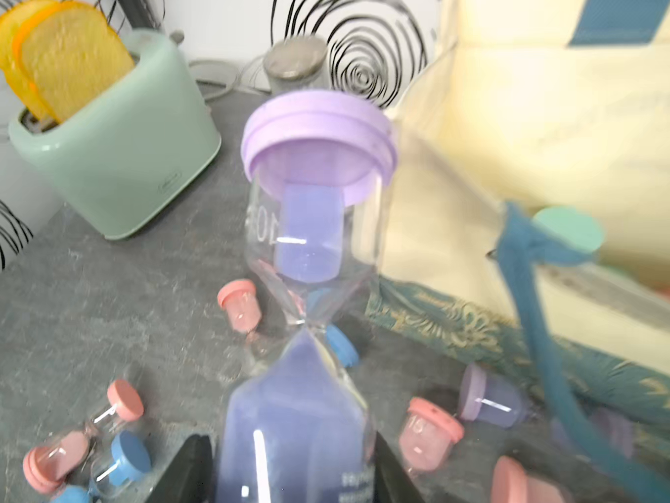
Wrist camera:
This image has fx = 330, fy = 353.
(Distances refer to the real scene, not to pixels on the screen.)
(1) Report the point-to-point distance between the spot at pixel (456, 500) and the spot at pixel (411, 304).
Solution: 14.6 cm
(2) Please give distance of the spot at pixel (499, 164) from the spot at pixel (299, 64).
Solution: 20.6 cm
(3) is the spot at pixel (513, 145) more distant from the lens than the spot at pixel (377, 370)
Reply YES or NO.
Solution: NO
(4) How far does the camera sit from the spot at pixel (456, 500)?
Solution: 27.7 cm
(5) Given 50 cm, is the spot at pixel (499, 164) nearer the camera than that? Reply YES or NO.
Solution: YES
